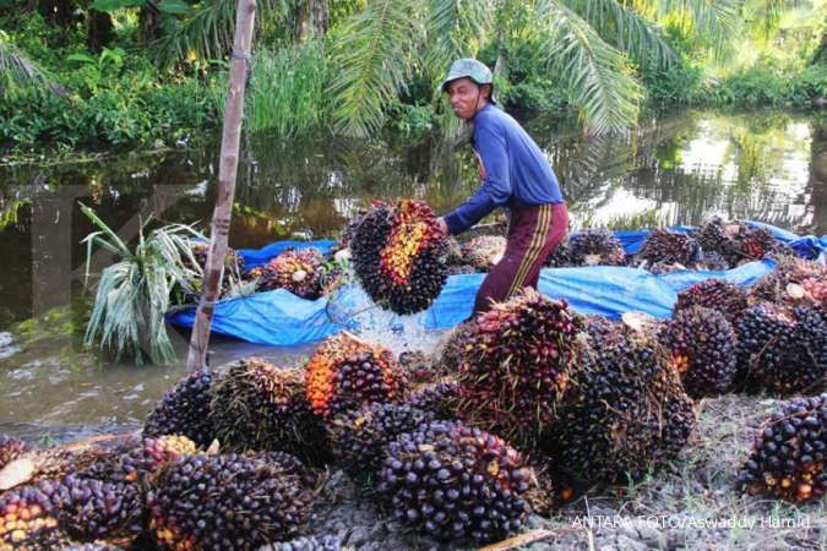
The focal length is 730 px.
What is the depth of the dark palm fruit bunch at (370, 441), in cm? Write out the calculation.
Edges: (343, 471), (410, 404)
Physical size ≈ 29.7 cm
Size in the image = sqrt((410 - 343)^2 + (471 - 404)^2) = 95 px
Depth = focal length * physical size / size in the image = 730 * 29.7 / 95 = 228.2 cm
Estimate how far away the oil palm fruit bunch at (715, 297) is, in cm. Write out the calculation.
Edges: (678, 294), (748, 305)
Physical size ≈ 37.6 cm
Size in the image = sqrt((748 - 678)^2 + (305 - 294)^2) = 71 px
Depth = focal length * physical size / size in the image = 730 * 37.6 / 71 = 386.6 cm
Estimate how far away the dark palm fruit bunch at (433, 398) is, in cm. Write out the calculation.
Edges: (409, 398), (457, 398)
Physical size ≈ 15.9 cm
Size in the image = 457 - 409 = 48 px
Depth = focal length * physical size / size in the image = 730 * 15.9 / 48 = 241.8 cm
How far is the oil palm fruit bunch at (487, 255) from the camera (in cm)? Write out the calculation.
Edges: (462, 250), (505, 250)
Physical size ≈ 31.5 cm
Size in the image = 505 - 462 = 43 px
Depth = focal length * physical size / size in the image = 730 * 31.5 / 43 = 534.8 cm
